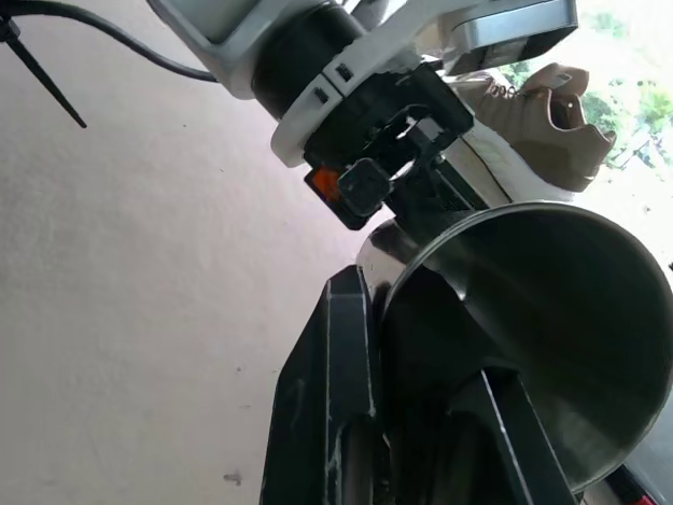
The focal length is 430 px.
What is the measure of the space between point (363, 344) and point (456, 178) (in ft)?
0.324

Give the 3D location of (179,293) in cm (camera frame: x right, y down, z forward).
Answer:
(-8.6, 2.3, 23.4)

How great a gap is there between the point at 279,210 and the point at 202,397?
0.152m

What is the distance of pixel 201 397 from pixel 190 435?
0.018 metres

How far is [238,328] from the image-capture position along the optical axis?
9.29 inches

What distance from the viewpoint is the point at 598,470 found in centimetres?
8.7

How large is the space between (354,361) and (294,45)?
0.390 feet

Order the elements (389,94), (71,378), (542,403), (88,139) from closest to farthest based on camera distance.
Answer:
(542,403)
(389,94)
(71,378)
(88,139)

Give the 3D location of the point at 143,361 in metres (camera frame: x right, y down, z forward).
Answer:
(-0.091, 0.052, 0.201)

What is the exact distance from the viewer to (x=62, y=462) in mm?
163

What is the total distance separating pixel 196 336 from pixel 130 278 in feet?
0.157

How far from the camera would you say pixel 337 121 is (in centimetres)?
13.6

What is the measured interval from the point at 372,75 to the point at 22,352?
0.183m

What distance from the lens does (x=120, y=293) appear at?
21.8cm

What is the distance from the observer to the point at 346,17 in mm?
146

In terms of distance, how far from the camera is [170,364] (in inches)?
8.11

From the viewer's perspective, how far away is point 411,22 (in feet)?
0.425

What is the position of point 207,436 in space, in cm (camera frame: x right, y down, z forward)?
(-5.8, 8.3, 19.2)

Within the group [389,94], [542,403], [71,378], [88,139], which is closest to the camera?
[542,403]

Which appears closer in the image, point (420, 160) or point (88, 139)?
point (420, 160)

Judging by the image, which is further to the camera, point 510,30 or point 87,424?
point 87,424

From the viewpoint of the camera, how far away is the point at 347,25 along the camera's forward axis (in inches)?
5.66

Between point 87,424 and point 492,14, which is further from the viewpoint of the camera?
point 87,424
